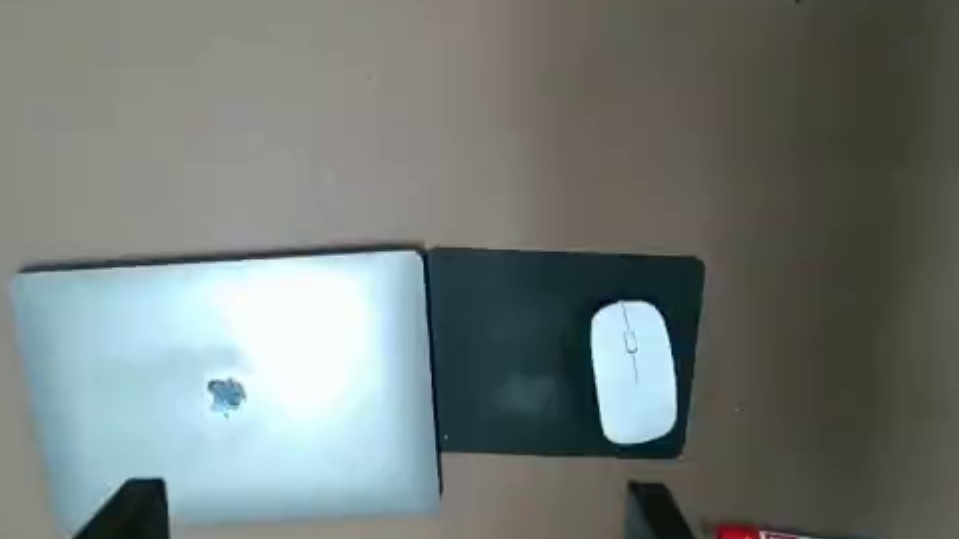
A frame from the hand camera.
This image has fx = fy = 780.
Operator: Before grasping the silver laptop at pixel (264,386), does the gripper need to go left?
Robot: Yes
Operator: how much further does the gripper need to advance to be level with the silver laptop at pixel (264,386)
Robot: 41.0 centimetres
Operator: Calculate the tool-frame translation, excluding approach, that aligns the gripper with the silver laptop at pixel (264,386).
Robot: Left 13.2 centimetres / down 11.3 centimetres
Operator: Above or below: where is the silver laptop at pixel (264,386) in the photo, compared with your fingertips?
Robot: Above
